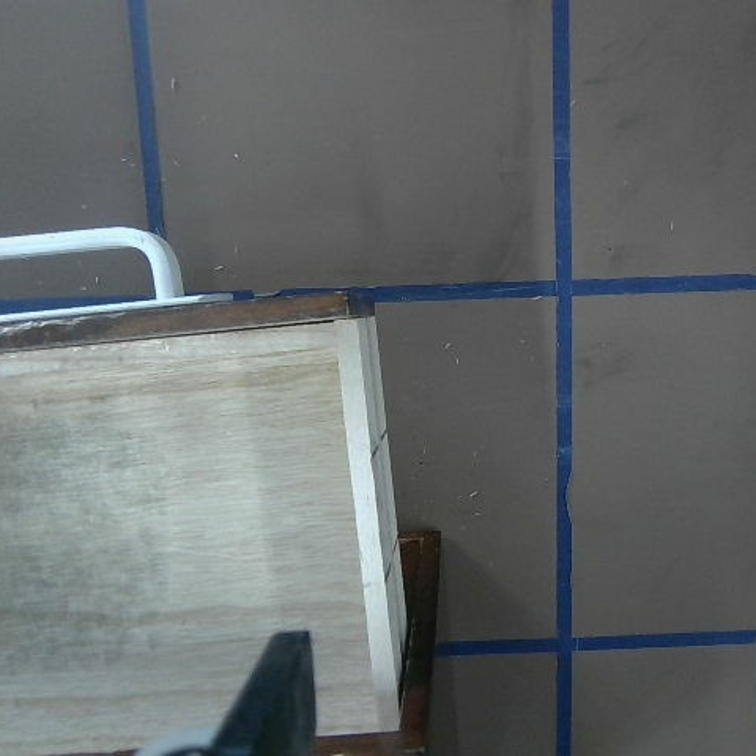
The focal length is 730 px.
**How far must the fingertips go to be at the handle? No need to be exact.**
About 9 inches.

